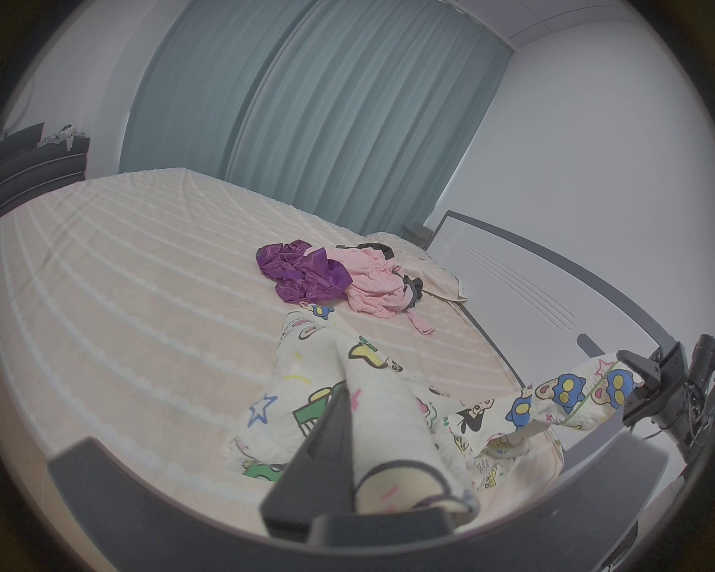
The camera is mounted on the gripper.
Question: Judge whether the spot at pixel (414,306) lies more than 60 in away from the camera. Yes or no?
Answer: No.

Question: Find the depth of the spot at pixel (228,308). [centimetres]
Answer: 30.7 cm.

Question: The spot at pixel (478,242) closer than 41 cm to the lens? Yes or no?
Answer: No.

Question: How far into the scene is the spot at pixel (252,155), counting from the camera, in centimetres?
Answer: 122.5 cm.

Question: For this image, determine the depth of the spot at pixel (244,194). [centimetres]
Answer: 96.0 cm.

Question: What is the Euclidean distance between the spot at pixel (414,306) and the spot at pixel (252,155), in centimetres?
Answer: 159.4 cm.

